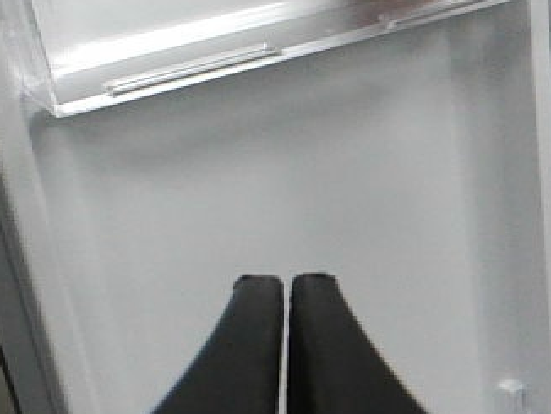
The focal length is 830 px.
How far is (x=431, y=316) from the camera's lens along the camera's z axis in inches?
21.59

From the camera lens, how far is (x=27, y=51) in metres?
0.347

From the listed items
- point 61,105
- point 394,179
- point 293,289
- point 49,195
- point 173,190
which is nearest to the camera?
point 293,289

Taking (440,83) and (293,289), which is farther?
(440,83)

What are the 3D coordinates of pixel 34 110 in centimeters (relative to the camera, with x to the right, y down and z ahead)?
(-10.5, -4.2, 36.7)

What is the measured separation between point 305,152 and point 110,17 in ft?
0.449

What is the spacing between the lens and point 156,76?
349 millimetres

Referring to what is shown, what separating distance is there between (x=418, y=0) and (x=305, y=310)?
0.326 meters

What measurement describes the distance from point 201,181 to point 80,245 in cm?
7.2

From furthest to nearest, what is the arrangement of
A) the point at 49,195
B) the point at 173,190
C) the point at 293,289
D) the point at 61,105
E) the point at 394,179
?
the point at 394,179 > the point at 173,190 > the point at 49,195 > the point at 61,105 > the point at 293,289

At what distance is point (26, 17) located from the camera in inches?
13.38

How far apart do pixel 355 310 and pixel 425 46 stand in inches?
6.50

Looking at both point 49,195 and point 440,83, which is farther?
point 440,83

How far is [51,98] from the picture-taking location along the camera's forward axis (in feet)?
1.134

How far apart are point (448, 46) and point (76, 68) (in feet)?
0.719

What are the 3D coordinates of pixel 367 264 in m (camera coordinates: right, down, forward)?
(0.056, 0.034, 0.512)

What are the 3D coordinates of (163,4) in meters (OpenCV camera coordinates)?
(-0.054, -0.097, 0.394)

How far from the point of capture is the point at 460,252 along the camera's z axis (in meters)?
0.541

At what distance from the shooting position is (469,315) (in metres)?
0.561

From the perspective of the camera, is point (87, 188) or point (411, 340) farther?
point (411, 340)

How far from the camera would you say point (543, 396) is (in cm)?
60.0

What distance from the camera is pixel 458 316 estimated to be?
1.832ft

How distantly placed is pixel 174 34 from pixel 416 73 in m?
0.152
